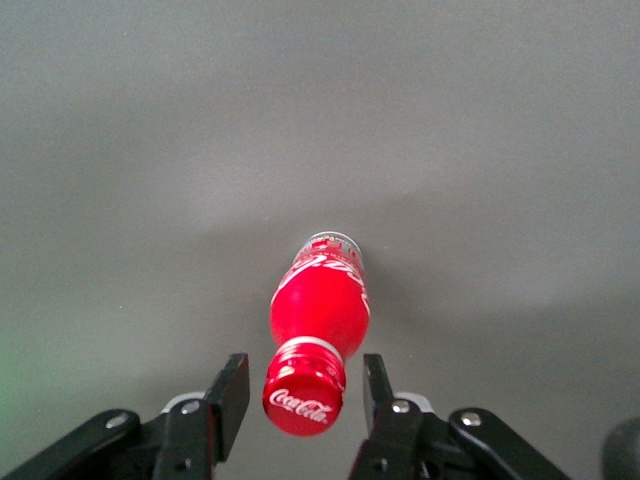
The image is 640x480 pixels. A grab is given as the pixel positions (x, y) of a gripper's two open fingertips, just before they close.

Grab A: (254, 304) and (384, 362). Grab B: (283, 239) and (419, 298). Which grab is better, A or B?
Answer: A

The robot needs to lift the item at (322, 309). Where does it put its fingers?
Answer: [[247, 335], [373, 349]]

